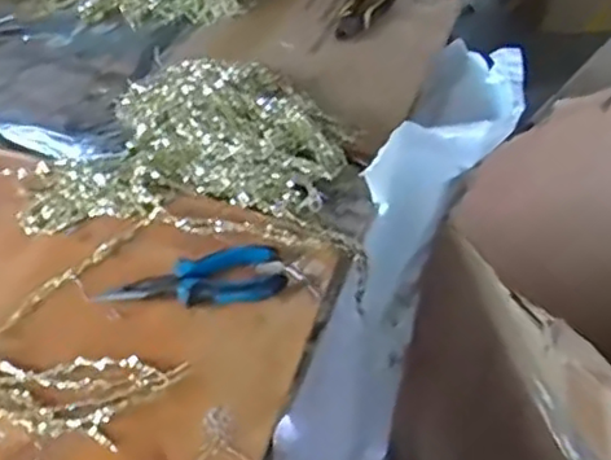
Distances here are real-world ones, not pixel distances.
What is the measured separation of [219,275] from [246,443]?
0.489 feet

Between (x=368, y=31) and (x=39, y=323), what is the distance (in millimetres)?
549

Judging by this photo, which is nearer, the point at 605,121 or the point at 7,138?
the point at 7,138

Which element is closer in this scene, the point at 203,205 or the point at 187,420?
the point at 187,420

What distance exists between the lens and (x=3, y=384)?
0.55 metres

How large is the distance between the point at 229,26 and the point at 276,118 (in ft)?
0.84

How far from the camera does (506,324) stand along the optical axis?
70.7 cm

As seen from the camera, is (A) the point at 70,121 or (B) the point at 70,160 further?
(A) the point at 70,121

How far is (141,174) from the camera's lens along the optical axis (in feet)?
2.27

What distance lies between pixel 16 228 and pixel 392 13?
0.58m

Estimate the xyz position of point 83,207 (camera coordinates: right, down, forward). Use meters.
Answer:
(-0.201, -0.020, 0.675)

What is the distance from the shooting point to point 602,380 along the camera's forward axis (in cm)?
59.9

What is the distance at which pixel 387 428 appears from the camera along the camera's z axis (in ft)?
3.26

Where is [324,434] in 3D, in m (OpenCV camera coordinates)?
(0.025, 0.275, 0.998)

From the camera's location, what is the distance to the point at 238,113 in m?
0.75

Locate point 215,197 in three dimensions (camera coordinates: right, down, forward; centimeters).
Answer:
(-8.5, -3.1, 70.1)

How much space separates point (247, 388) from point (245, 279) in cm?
10.0

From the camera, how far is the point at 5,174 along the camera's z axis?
70.6cm

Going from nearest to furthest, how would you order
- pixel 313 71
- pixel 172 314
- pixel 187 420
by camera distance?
pixel 187 420 < pixel 172 314 < pixel 313 71

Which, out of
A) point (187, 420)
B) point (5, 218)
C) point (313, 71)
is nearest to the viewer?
point (187, 420)

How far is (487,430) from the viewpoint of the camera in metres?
0.90

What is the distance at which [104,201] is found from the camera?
0.68 metres
